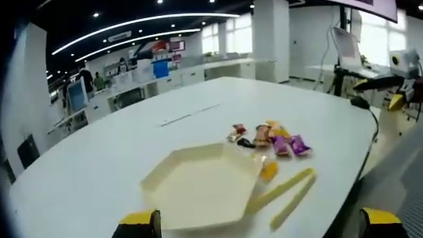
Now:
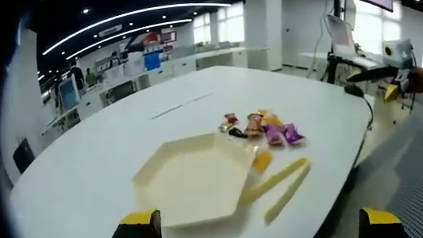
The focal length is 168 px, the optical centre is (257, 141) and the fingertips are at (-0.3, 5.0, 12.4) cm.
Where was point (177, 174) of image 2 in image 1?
[184, 180]
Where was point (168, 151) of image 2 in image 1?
[177, 159]
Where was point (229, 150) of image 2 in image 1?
[237, 159]
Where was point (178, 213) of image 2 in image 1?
[185, 218]
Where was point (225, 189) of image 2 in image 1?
[232, 196]
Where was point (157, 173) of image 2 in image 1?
[164, 179]
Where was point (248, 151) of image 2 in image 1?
[255, 161]
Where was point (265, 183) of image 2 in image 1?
[271, 192]
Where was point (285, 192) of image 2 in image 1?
[291, 201]
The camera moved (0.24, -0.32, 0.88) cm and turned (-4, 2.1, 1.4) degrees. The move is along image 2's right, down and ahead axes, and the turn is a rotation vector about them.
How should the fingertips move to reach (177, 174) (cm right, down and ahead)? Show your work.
Match in image 1: (184, 180)
Lens distortion: too large to triangulate
Depth by eye ~ 28.0 cm
Right of the camera ~ -14.7 cm
Down from the camera ~ 6.1 cm
Offset = (right, down, depth) - fingertips = (-14.7, 6.1, 28.0) - (-0.3, 5.0, 12.4) = (-14.4, 1.1, 15.6) cm
Between the fingers? no
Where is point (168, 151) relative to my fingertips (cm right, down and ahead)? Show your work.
Match in image 1: (177, 159)
Lens distortion: too large to triangulate
Depth by eye ~ 31.5 cm
Right of the camera ~ -18.5 cm
Down from the camera ~ 2.3 cm
Offset = (right, down, depth) - fingertips = (-18.5, 2.3, 31.5) - (-0.3, 5.0, 12.4) = (-18.2, -2.7, 19.1) cm
Between the fingers? no
